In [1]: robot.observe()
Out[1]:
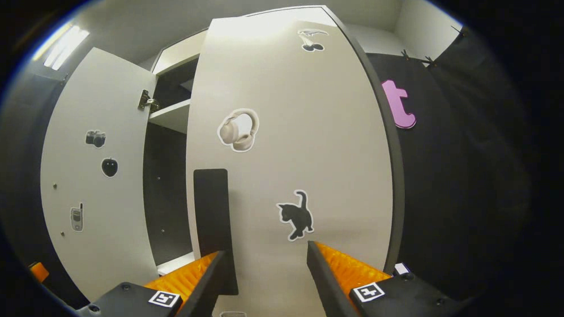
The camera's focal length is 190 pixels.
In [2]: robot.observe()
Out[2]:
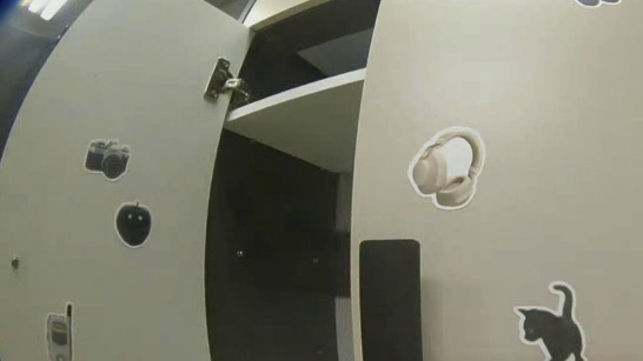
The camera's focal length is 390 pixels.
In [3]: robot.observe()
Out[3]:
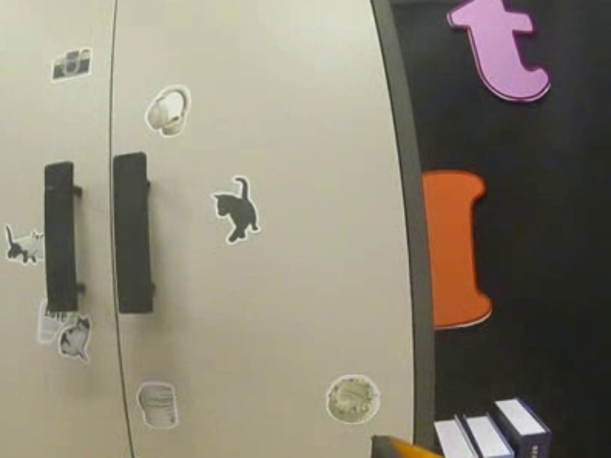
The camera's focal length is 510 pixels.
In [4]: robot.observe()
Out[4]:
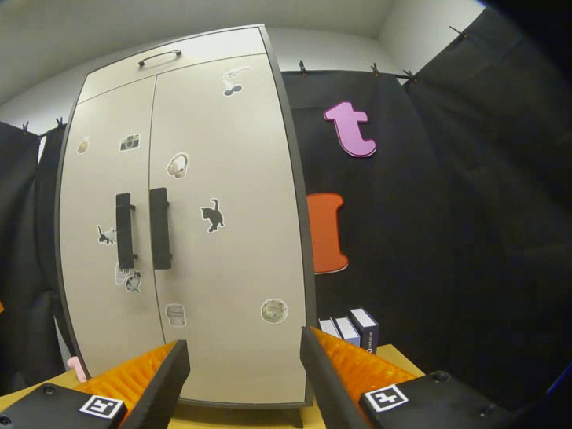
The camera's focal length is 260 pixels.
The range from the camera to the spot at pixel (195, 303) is 384 millimeters.
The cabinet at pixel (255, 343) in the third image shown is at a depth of 403 millimeters.
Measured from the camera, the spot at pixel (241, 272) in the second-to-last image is 408 millimeters away.
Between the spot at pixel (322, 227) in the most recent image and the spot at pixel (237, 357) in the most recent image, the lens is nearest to the spot at pixel (237, 357) in the most recent image.
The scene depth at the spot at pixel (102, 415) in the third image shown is 415 millimeters.
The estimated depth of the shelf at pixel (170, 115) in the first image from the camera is 379 millimeters.
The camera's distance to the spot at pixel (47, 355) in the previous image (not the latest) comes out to 424 millimeters.
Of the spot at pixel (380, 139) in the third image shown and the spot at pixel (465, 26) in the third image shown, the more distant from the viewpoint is the spot at pixel (465, 26) in the third image shown.
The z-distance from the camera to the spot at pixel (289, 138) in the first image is 239 millimeters.
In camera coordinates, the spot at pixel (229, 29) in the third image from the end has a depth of 475 millimeters.
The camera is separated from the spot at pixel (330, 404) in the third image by 394 millimeters.
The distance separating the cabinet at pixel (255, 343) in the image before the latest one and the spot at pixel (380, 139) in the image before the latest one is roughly 220 millimeters.
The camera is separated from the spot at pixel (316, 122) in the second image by 467 millimeters.
